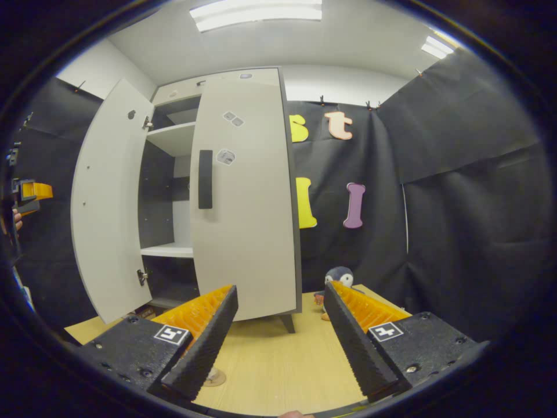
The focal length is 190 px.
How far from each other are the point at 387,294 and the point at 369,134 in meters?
1.267

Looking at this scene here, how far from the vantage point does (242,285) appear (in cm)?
44.7

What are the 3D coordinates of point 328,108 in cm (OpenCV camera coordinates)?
(35.8, -81.6, 112.4)

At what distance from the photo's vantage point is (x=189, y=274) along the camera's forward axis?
0.746 meters

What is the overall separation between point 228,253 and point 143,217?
36.0cm

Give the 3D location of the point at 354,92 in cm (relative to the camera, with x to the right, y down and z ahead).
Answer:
(64.3, -111.5, 117.1)

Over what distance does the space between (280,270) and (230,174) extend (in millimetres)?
316

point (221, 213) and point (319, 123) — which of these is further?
point (319, 123)

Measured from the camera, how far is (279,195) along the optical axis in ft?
1.587

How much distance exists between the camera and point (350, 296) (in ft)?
0.381

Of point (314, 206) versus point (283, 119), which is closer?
point (283, 119)

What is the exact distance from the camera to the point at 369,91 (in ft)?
3.901

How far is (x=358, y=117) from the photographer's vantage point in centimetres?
108.5

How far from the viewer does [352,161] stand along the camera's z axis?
3.480 ft

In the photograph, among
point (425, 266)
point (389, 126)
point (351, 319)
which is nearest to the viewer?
point (351, 319)

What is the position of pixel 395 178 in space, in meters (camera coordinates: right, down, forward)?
(0.771, -0.231, 1.033)

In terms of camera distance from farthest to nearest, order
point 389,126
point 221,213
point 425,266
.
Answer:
point 389,126 > point 425,266 > point 221,213

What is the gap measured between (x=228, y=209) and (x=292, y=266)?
0.787 ft

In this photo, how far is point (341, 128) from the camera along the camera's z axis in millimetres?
1072

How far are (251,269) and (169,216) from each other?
500 mm

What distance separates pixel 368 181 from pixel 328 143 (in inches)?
14.28

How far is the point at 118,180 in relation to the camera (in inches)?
14.75
